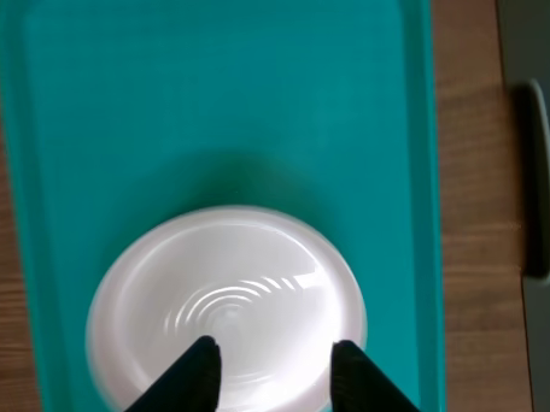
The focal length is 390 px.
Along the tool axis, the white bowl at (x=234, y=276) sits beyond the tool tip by 17.3 centimetres.
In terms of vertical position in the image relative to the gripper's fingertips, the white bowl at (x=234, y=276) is further up.
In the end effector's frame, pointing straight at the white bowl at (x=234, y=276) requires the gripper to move down.
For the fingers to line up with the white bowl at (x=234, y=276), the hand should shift 3.2 centimetres left.
